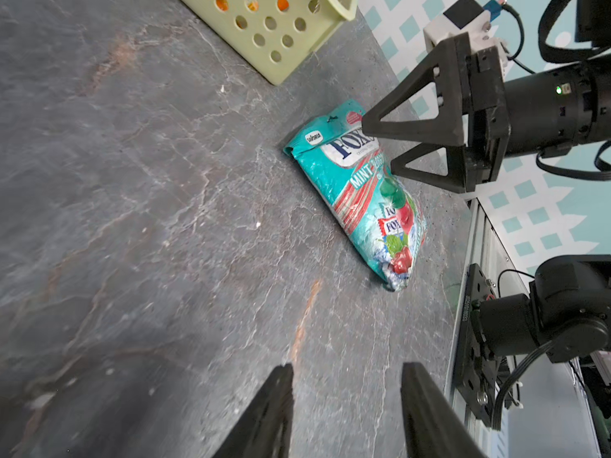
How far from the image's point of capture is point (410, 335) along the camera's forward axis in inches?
9.62

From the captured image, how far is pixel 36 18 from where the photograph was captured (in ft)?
0.48

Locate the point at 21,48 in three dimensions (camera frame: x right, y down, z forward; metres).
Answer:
(-0.121, -0.074, 0.138)

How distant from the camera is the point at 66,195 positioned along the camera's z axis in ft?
0.42

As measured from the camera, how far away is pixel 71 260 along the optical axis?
0.404ft

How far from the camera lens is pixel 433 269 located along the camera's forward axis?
0.32 meters

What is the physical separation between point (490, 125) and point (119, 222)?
219 mm

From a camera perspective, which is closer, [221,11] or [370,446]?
[370,446]

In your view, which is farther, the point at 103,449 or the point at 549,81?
the point at 549,81

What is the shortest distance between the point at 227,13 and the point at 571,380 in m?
0.87

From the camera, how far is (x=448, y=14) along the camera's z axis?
228 mm

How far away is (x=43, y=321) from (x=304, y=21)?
0.670ft

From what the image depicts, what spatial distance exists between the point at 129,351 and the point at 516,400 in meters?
0.44

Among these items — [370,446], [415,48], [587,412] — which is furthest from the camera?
[587,412]

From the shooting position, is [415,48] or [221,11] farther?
[415,48]

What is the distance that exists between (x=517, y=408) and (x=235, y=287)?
0.40 metres

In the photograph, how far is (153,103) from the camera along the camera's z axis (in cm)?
16.7

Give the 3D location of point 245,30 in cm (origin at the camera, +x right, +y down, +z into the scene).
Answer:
(-4.2, -13.4, 20.6)

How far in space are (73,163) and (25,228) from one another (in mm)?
31

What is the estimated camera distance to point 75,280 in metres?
0.12

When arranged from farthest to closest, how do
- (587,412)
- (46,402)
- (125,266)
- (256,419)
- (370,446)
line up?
(587,412) > (370,446) > (125,266) > (46,402) > (256,419)

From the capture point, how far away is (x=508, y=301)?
29.7 centimetres

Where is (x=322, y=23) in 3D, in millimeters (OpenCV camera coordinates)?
(13, -131, 187)
